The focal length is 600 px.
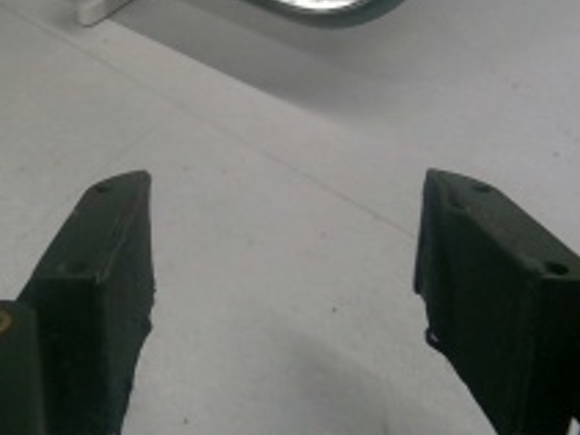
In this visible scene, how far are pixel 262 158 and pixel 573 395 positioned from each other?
118 mm

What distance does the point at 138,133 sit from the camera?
0.609 ft

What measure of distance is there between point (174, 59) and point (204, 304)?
0.322 feet

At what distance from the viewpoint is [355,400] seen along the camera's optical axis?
138 millimetres

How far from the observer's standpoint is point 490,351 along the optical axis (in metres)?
0.082

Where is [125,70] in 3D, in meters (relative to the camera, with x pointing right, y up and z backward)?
(-0.058, 0.052, -0.204)

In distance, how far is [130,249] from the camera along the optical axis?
84 millimetres

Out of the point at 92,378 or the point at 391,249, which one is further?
the point at 391,249

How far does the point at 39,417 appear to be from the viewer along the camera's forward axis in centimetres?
5.4

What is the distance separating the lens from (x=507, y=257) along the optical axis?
0.077 m

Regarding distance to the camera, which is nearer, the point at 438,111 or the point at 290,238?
the point at 290,238

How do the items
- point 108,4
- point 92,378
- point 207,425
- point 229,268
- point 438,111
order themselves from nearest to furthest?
point 92,378
point 207,425
point 229,268
point 438,111
point 108,4

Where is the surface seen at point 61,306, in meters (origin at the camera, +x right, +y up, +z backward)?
(-0.027, -0.011, -0.070)

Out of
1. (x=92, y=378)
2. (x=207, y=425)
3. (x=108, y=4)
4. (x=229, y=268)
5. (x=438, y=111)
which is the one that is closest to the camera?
(x=92, y=378)

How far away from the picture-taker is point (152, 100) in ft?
0.639

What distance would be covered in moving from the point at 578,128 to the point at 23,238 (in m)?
0.166

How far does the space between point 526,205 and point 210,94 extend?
0.333 feet

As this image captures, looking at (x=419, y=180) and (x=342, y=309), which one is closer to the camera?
(x=342, y=309)

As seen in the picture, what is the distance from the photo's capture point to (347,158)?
180 mm

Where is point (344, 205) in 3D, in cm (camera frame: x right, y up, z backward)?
(1.5, 0.4, -16.9)

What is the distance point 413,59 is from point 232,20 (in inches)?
2.67

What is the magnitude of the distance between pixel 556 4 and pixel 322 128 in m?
0.107

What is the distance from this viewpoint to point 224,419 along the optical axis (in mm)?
135
